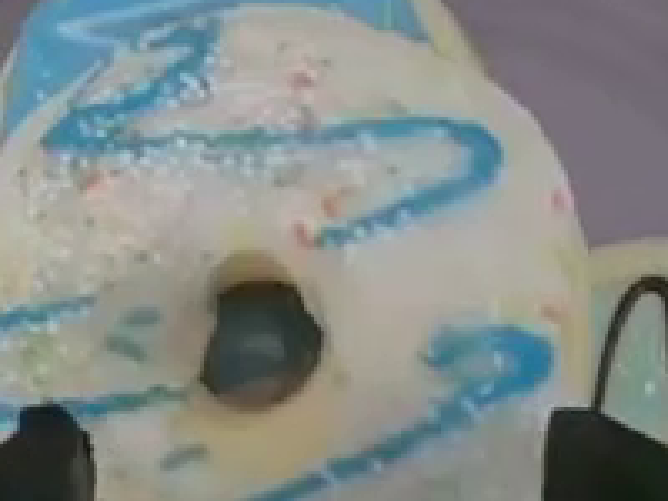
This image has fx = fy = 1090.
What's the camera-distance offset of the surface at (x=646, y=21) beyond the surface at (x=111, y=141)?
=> Around 44 mm
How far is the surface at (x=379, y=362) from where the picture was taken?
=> Around 113 mm
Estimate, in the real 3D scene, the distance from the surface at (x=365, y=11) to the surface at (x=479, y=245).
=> Around 48 mm
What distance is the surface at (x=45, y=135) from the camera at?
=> Around 126 mm
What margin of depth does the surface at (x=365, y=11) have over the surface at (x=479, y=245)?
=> Around 34 mm
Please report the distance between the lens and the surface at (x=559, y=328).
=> Around 116 mm
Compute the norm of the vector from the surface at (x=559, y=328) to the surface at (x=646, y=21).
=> Around 68 mm
